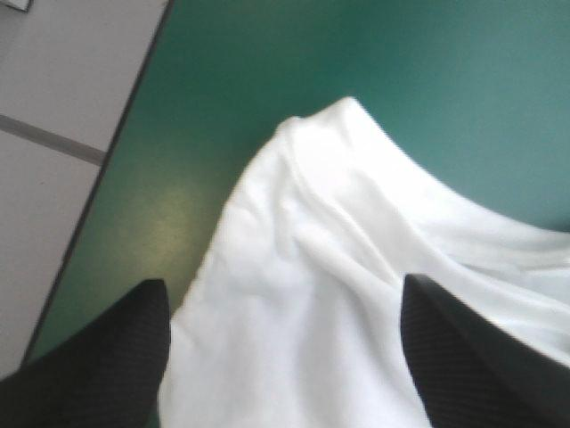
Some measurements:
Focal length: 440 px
Query: Camera distance of point x=420, y=371?
Result: 106 mm
Query: What's the camera's distance to point x=118, y=384?
Result: 88 mm
Query: Checking: how far is point x=484, y=367 from my camera right now?
Result: 75 mm
Query: Q: distance between point x=484, y=367 and point x=77, y=341?
Result: 74 mm
